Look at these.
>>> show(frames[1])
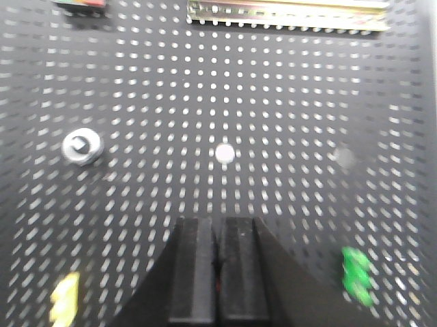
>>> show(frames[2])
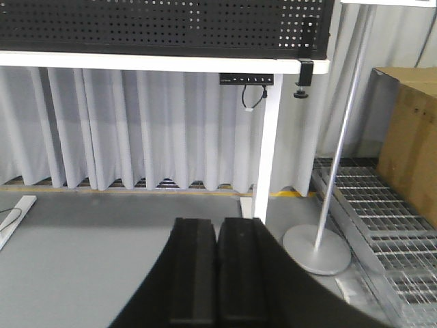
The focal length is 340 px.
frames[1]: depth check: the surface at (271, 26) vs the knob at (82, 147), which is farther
Of the surface at (271, 26) and the knob at (82, 147), the more remote from the camera is the surface at (271, 26).
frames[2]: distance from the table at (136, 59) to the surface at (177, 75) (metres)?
Taking depth into account, the table at (136, 59) and the surface at (177, 75) are 0.729 m apart.
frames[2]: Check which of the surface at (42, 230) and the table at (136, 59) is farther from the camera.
In terms of distance to the camera, between the surface at (42, 230) and the table at (136, 59) the larger belongs to the surface at (42, 230).
